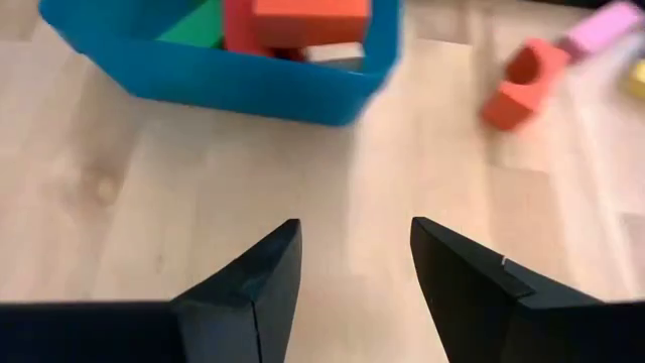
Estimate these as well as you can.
1. Moving the center of a region of interest from the pink block at pixel (605,25) over to the green block at pixel (203,25), is the horizontal move to the left or right?
left
2. Turn the photo upside down with a half-turn. Is the green block at pixel (203,25) then to the left or right of the pink block at pixel (605,25)?
right
